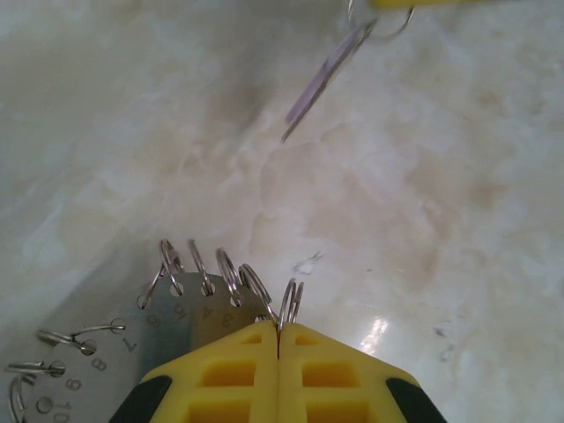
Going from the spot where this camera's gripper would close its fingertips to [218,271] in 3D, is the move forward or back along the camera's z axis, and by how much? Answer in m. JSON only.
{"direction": "forward", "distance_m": 0.047}

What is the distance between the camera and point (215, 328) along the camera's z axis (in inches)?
4.36

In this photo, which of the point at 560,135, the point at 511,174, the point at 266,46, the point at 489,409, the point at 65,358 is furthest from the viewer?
the point at 560,135

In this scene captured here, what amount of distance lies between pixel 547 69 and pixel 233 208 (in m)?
0.26

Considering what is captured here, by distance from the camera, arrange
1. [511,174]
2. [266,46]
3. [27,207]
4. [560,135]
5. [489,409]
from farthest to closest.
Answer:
[560,135], [511,174], [266,46], [489,409], [27,207]

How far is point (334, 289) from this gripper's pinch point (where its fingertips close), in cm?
6.5

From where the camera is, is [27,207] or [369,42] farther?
[369,42]

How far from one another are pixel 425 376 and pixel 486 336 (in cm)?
4.1

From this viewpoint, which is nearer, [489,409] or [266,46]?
[489,409]

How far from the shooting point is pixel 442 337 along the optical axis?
160mm

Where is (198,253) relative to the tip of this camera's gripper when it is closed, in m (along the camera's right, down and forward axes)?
(-0.032, -0.018, 0.048)

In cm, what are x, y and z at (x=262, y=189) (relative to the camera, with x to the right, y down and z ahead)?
(-0.6, -1.2, 15.9)

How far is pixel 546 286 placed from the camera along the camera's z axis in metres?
0.19

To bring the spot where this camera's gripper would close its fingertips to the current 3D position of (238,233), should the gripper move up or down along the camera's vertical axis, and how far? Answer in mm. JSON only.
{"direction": "up", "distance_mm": 26}

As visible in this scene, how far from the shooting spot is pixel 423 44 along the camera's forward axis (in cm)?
22.4

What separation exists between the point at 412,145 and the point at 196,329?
0.15 m

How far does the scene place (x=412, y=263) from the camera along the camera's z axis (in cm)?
16.9

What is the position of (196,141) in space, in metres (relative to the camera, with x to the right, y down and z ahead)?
(-0.036, -0.033, 0.158)

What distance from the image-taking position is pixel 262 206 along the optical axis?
15.6 cm

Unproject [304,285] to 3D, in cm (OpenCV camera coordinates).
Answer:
(1.2, 3.1, 15.0)

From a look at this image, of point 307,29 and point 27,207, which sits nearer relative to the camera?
point 27,207

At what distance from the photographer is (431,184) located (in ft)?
0.62

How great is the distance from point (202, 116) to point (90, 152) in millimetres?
51

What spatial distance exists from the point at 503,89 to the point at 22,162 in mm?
279

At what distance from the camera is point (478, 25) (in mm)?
248

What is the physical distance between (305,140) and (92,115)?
3.84 inches

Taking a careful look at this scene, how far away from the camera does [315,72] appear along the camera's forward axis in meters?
0.19
